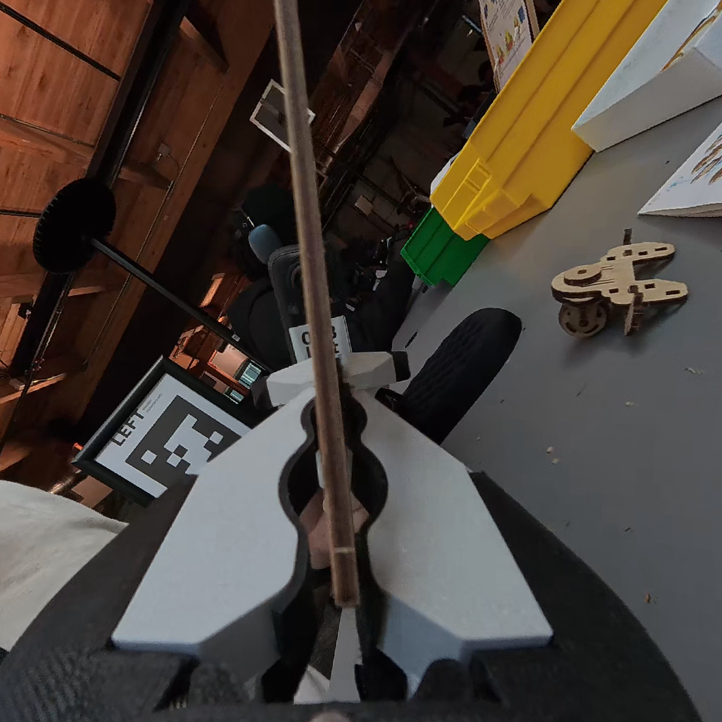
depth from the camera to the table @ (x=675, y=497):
12.5 centimetres
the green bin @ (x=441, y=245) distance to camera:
73.8 centimetres
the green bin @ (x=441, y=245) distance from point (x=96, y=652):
72.9 centimetres
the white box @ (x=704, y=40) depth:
27.0 centimetres
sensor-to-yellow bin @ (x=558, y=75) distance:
45.5 centimetres
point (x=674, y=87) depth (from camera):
30.7 centimetres
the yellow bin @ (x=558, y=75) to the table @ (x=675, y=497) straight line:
44.3 centimetres
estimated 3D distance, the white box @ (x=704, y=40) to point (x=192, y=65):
544.4 centimetres
